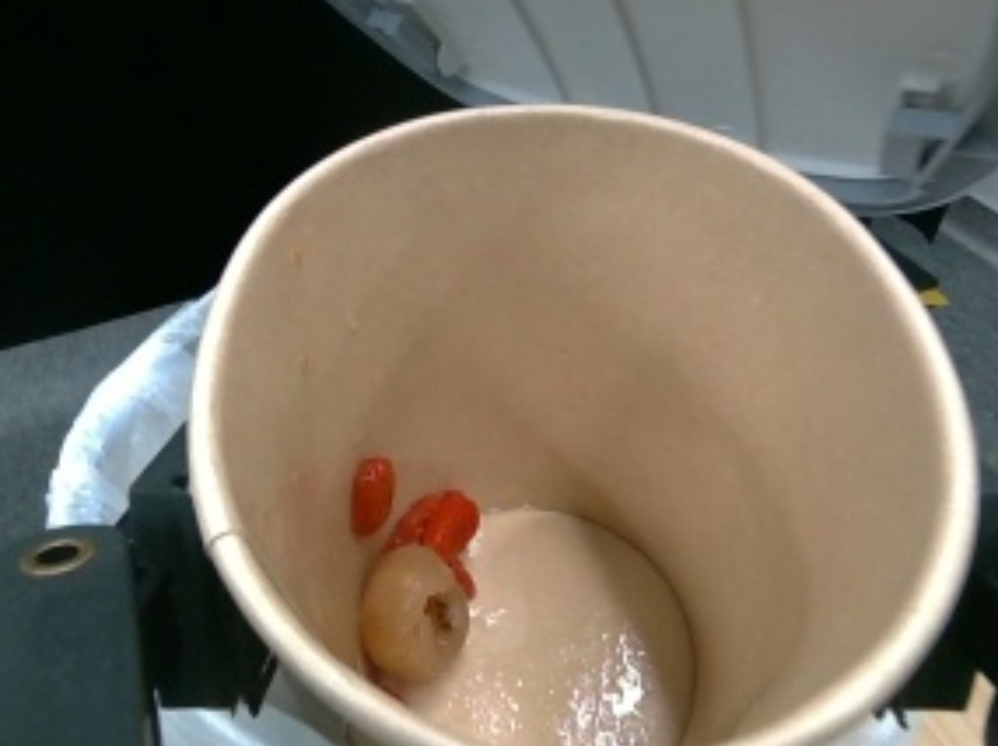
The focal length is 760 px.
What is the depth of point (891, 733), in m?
0.165
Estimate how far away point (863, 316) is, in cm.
8.4
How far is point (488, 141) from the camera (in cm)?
10.1
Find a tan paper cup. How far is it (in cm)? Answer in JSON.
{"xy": [551, 302], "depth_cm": 13.3}
